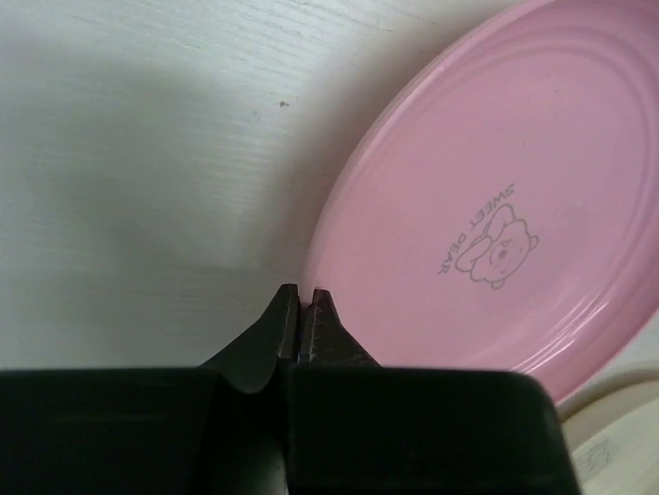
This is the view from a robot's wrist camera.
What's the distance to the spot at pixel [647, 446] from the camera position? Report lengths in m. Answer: Approximately 0.33 m
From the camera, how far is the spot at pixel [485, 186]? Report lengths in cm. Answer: Approximately 16 cm
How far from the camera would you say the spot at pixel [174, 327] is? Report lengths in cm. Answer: Approximately 16 cm
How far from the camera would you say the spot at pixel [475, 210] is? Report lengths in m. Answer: Approximately 0.17 m
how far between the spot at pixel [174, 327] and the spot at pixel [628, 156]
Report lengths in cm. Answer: Approximately 20 cm
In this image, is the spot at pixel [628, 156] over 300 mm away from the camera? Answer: No
